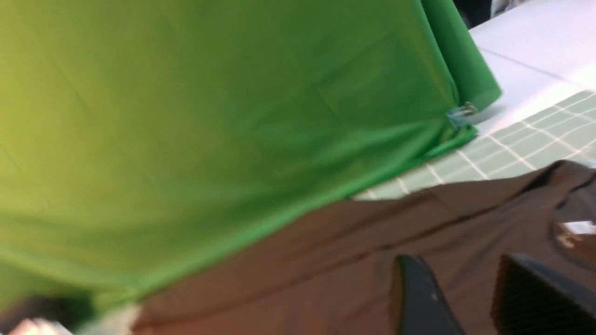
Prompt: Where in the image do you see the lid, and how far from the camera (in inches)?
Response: I can't find the lid in this picture.

Prompt: Find the bright green backdrop cloth. Give the pixel, then the depth in inches.
Response: <186, 116>, 24.8 inches

